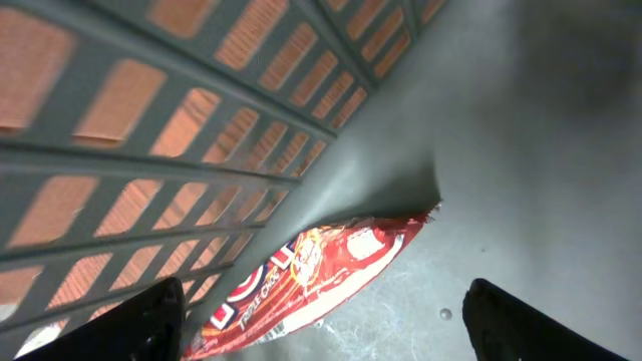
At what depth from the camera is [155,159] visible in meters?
0.10

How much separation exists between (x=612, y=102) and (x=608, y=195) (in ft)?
0.15

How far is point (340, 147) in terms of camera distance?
0.20m

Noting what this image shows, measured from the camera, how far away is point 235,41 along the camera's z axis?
9.1 cm

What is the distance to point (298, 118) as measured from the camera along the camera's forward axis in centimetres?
14.5

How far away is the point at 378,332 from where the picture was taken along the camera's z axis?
199mm

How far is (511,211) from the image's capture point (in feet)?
0.57

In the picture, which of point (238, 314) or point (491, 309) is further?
point (238, 314)

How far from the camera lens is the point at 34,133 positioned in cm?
7.0

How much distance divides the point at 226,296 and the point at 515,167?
0.18m

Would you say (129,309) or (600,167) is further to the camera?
(600,167)

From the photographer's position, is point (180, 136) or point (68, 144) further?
point (180, 136)

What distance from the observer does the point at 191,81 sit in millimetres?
90

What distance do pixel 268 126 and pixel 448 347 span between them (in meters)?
0.16

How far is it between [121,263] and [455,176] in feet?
0.55

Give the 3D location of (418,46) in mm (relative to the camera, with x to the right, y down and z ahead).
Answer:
(52, -74, 178)

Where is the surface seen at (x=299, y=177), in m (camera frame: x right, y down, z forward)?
(-0.014, -0.002, 0.191)
